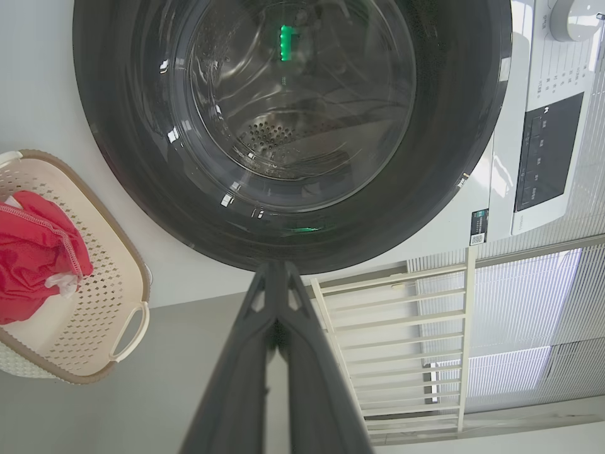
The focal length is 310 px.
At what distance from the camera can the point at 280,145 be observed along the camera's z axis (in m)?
0.444

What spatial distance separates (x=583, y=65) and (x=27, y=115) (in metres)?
0.720

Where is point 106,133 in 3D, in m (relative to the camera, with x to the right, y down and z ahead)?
(-0.242, -0.116, 0.356)

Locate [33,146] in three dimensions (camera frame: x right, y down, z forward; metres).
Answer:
(-0.385, -0.115, 0.399)

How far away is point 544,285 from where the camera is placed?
141.2 cm

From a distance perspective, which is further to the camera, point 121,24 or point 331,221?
point 331,221

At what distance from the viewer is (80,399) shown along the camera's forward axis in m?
0.484

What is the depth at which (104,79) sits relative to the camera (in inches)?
12.72

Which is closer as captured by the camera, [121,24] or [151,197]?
[121,24]

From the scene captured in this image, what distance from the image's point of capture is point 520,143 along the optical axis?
1.394ft

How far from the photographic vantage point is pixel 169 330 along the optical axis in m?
0.765

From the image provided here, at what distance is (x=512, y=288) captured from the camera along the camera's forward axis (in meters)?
1.427

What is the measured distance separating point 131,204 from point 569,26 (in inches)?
23.83

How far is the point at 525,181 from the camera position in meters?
0.462

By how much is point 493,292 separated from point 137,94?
1580 mm

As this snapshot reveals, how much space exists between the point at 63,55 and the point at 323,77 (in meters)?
0.322

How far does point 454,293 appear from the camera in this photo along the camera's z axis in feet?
4.790

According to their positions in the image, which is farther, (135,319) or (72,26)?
(135,319)

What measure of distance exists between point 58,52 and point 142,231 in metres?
0.270

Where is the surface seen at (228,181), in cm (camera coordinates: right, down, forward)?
(-11.1, -6.8, 45.6)

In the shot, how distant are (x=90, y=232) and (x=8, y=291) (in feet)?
0.487
